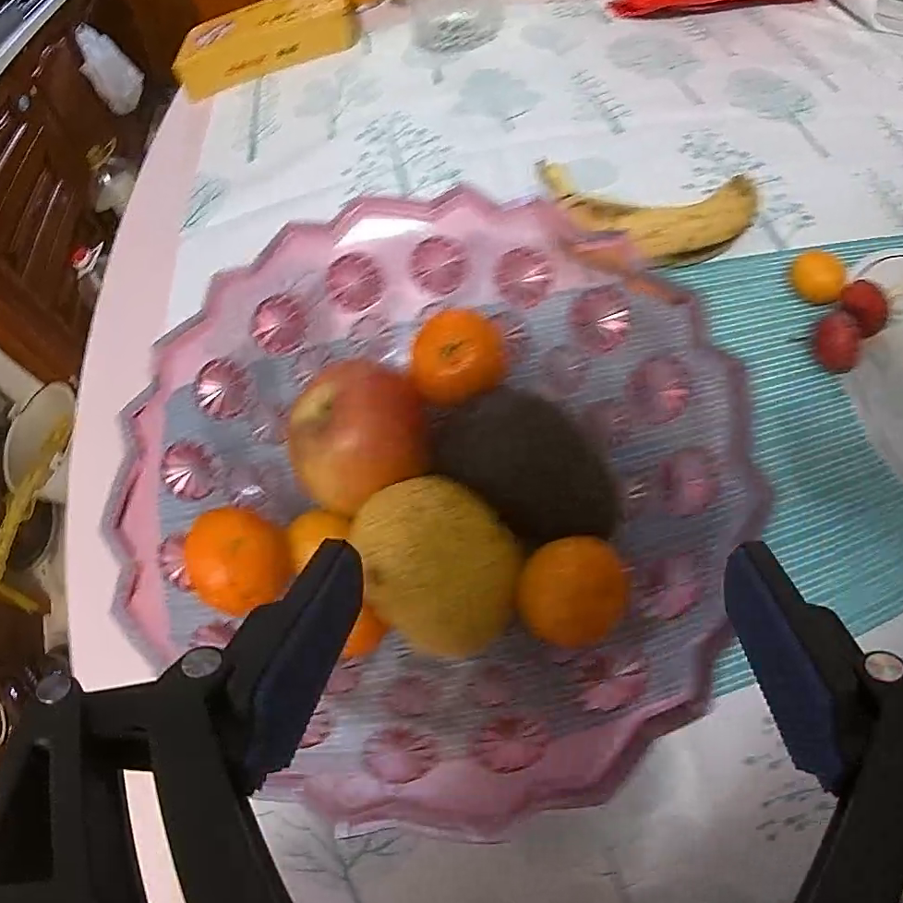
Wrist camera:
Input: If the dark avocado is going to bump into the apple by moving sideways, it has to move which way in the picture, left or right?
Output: Left
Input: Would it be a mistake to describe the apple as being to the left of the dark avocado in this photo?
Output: No
